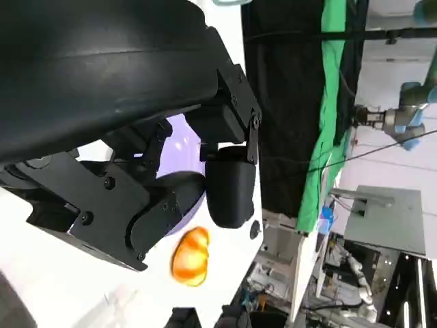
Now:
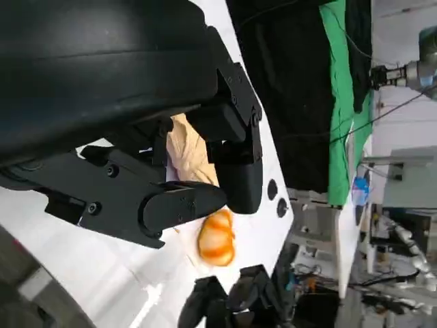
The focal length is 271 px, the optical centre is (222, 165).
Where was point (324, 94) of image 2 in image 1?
[311, 125]
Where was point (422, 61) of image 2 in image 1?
[400, 111]
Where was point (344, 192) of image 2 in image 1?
[312, 220]
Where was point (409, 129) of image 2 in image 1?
[376, 168]
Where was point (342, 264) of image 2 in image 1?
[297, 287]
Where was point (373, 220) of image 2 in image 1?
[328, 247]
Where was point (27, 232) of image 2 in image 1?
out of view
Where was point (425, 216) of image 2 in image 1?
[376, 251]
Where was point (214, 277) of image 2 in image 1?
[193, 308]
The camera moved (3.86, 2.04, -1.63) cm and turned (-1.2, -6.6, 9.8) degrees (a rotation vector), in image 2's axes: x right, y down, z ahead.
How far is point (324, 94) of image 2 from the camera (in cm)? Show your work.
Match in image 1: (311, 125)
Lens distortion: small
With the camera's turn undone = (311, 125) rotated by (1.2, 6.6, -9.8) degrees = (338, 99)
Disparity in x = 338 − 324 = 14 px
Pixels from centre = 338 − 222 = 116 px
Depth = (focal length × move right − pixels from centre × move ahead) / disparity = (271 × 3.86 − 116 × (-1.63)) / 14 = (1046.06 − (-189.08)) / 14 = 1235.14 / 14 = 88.2 cm
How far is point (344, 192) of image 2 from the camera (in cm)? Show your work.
Match in image 1: (312, 220)
Lens distortion: small
With the camera's turn undone = (312, 220) rotated by (1.2, 6.6, -9.8) degrees = (356, 197)
Disparity in x = 356 − 344 = 12 px
Pixels from centre = 356 − 222 = 134 px
Depth = (focal length × move right − pixels from centre × move ahead) / disparity = (271 × 3.86 − 134 × (-1.63)) / 12 = (1046.06 − (-218.42)) / 12 = 1264.48 / 12 = 105.4 cm
